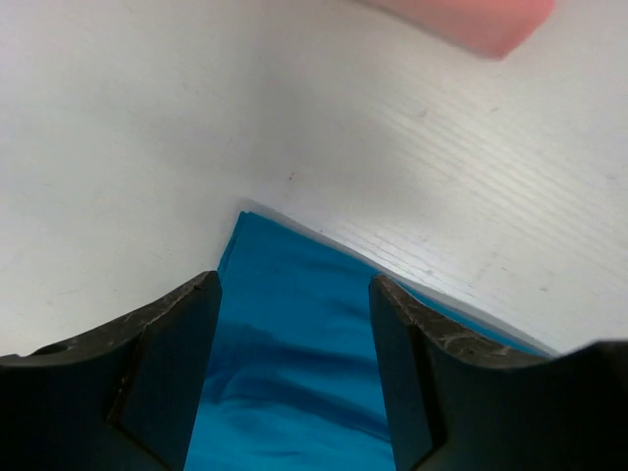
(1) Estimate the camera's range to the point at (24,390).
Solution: approximately 50 mm
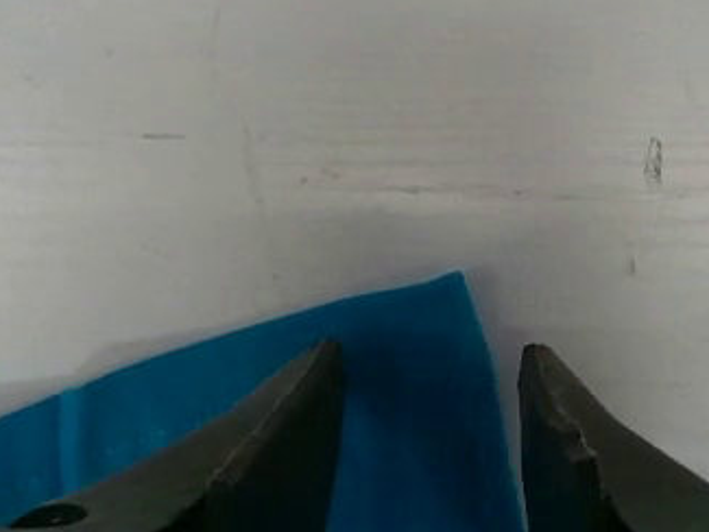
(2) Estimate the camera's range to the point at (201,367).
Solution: approximately 163 mm
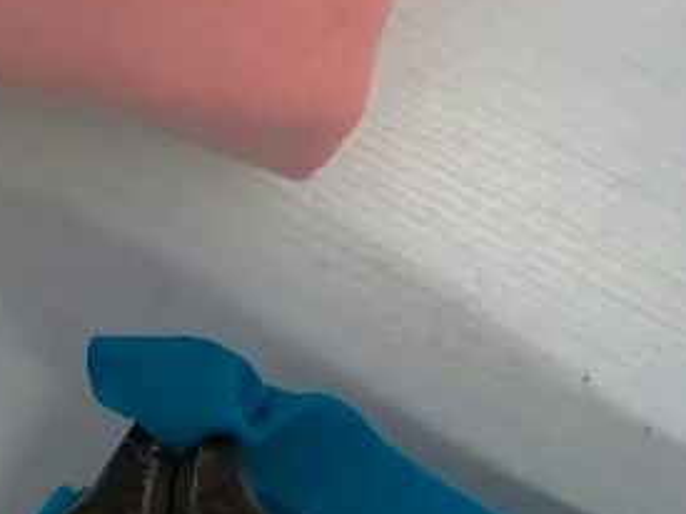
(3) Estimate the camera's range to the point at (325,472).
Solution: approximately 186 mm
